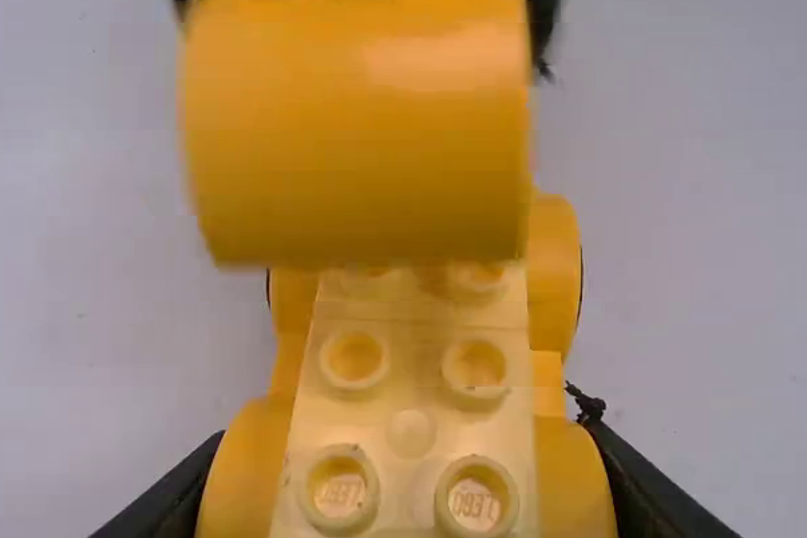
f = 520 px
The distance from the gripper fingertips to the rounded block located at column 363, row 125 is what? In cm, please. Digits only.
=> 7
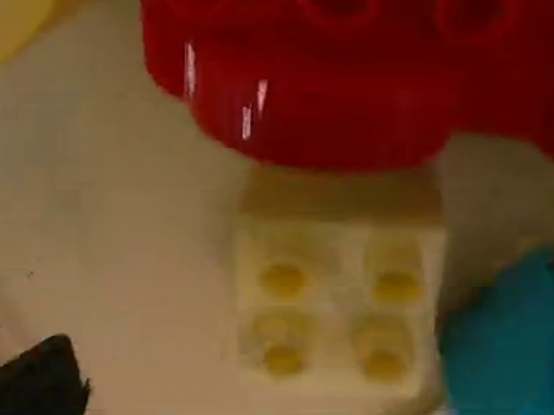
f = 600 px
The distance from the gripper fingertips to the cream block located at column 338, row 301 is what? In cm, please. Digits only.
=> 1
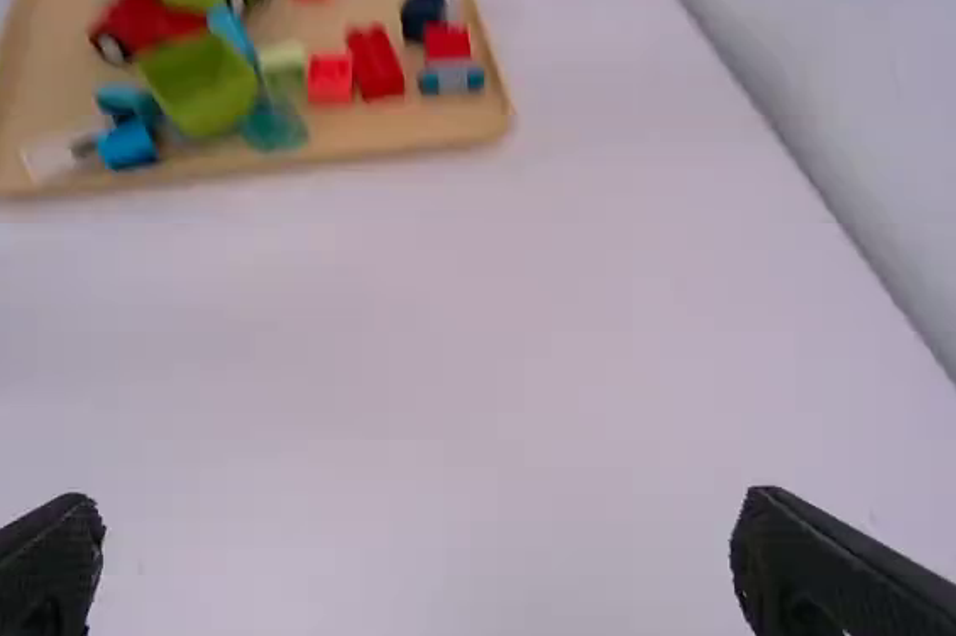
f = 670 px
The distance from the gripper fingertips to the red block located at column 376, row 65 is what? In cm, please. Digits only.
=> 43
